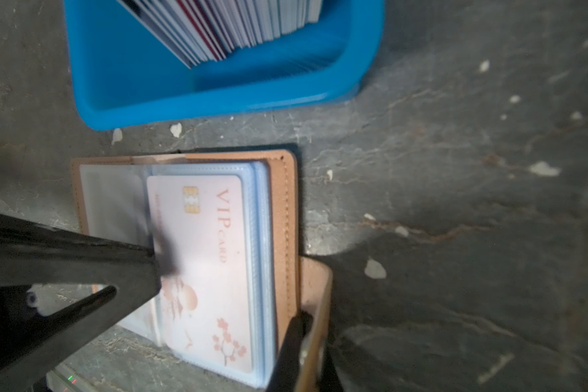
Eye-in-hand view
Query: Measure the sideways offset of the card holder at x=286, y=221 from the jaws. In centimeters, please. Just the number. Count right as positive.
Result: -0.9
Query: How far does the camera sit from the card holder at x=286, y=221? In centimeters, please. Just the number.
Result: 9.0
